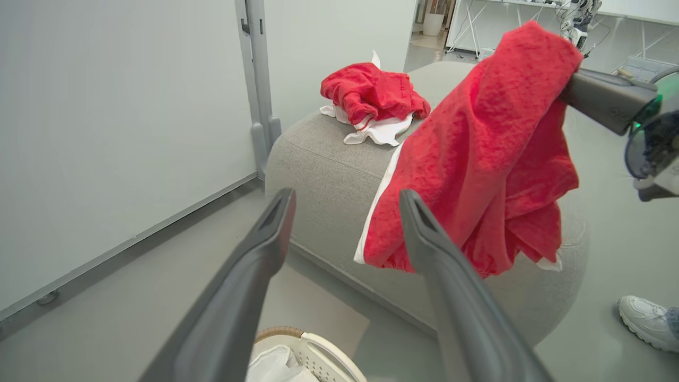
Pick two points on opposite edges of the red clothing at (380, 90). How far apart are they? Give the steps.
Real span ≈ 16.2 cm
Opposite edges: (324, 96), (412, 88)
Span in pixels = √((412 - 324)² + (96 - 88)²) = 88 px
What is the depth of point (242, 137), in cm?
73.5
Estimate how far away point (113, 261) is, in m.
0.610
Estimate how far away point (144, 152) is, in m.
0.538
